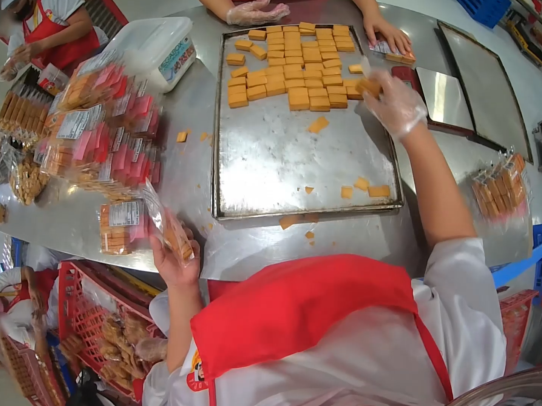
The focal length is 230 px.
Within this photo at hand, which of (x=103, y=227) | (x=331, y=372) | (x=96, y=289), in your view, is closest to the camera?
(x=331, y=372)

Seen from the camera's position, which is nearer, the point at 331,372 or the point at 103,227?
the point at 331,372

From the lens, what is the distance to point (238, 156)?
1.303 ft

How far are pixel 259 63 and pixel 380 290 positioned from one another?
0.472 metres

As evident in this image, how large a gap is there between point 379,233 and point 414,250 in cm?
8.3

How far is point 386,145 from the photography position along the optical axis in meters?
0.378

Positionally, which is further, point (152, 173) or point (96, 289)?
point (96, 289)

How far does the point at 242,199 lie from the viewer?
0.380 metres

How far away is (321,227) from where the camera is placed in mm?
390

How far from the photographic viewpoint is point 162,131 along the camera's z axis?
1.479ft

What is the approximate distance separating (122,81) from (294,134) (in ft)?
1.081

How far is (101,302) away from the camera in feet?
2.995

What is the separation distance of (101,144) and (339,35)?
528mm

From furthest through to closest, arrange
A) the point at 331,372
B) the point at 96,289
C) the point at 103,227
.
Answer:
the point at 96,289
the point at 103,227
the point at 331,372

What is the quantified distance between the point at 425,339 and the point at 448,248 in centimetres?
17.2

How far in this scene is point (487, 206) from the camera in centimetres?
32.7

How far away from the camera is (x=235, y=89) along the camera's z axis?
40.6cm

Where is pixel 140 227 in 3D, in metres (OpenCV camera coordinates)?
(-0.254, 0.047, 0.398)

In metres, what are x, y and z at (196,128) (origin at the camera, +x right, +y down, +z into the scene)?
(-0.153, -0.154, 0.443)

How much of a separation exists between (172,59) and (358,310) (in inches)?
21.47

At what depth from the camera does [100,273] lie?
1031mm

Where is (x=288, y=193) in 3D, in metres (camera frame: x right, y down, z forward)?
(0.028, -0.016, 0.379)

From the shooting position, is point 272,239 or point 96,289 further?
point 96,289
